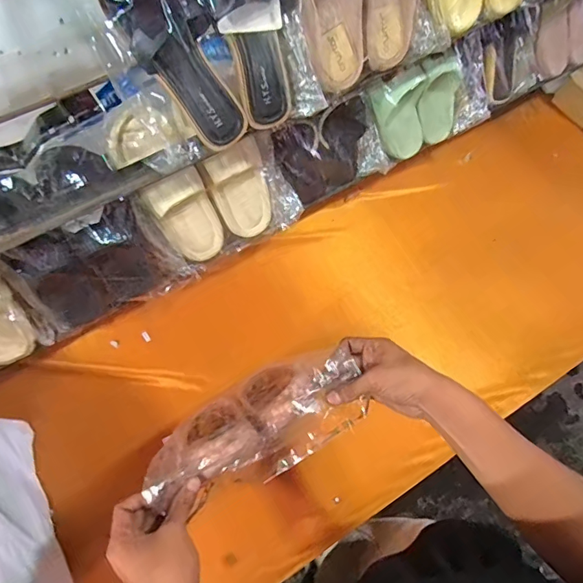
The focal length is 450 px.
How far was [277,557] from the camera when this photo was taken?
680mm

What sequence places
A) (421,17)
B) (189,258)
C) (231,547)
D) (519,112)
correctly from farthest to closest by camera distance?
(519,112)
(189,258)
(231,547)
(421,17)

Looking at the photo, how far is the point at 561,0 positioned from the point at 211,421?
1.00m

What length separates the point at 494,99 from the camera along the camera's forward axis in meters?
0.94

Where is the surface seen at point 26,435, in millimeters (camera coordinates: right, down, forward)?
(-439, 238, 746)

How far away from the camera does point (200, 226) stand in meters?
0.76

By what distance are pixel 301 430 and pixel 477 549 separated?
20.6 cm

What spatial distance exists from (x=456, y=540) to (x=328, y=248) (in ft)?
1.89

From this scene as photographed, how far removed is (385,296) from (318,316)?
0.467ft

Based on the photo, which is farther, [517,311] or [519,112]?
[519,112]

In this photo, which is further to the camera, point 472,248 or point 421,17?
point 472,248

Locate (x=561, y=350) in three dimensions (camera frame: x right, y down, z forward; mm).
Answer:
(503, 110, 839)

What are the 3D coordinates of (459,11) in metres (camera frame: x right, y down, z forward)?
(0.234, -0.389, 0.626)

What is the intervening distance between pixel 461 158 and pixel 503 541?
2.524 feet

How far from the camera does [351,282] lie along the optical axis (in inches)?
35.85

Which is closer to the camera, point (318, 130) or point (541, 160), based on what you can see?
point (318, 130)

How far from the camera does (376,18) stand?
0.59m

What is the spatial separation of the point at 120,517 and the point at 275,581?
32.3cm

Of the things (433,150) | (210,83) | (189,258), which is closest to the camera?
(210,83)

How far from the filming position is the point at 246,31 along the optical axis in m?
0.51

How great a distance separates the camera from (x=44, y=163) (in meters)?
0.61

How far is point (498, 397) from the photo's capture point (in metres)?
0.81

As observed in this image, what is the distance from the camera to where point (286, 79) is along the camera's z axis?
0.56 m
